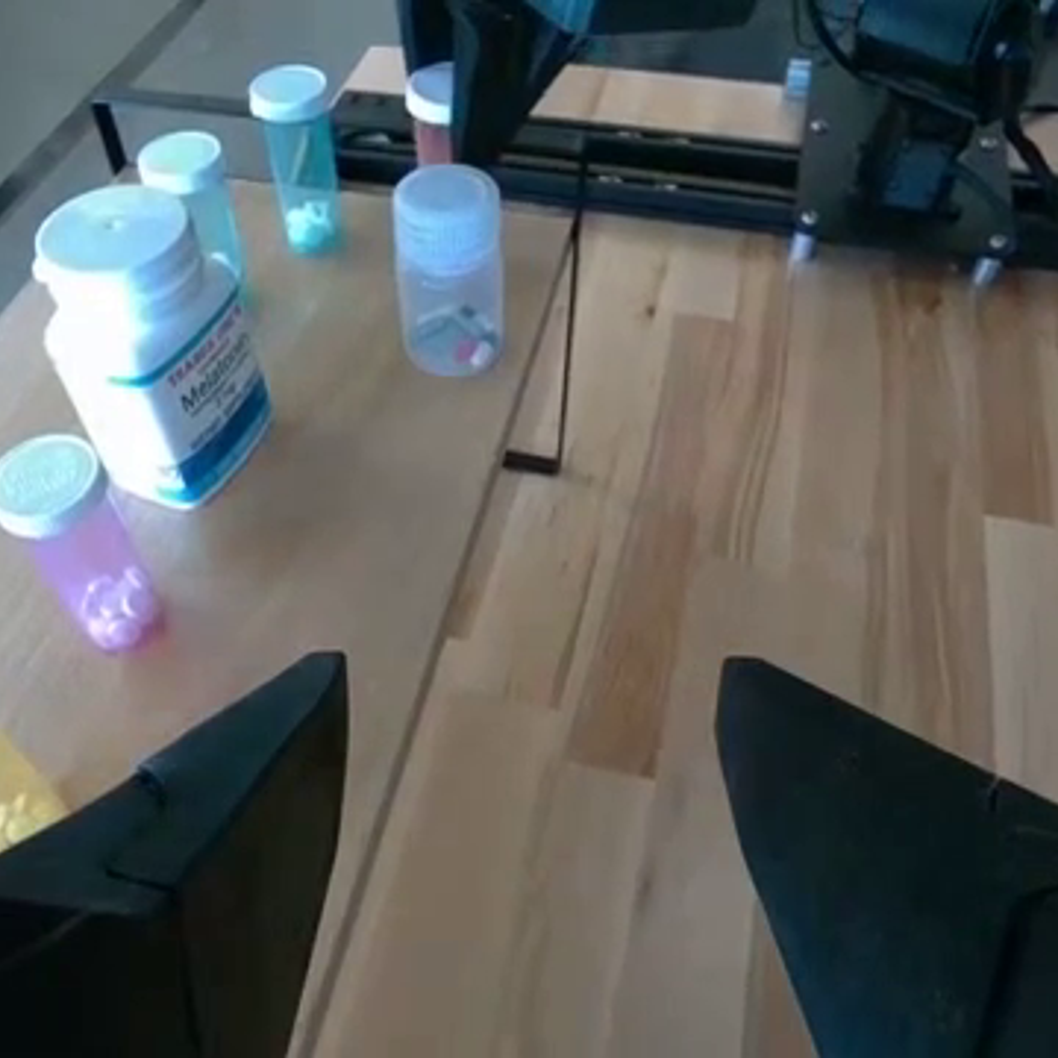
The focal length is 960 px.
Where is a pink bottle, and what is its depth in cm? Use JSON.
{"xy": [51, 495], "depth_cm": 21.6}
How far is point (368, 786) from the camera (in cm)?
23.2
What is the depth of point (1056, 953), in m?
0.056
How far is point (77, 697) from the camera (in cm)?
24.9
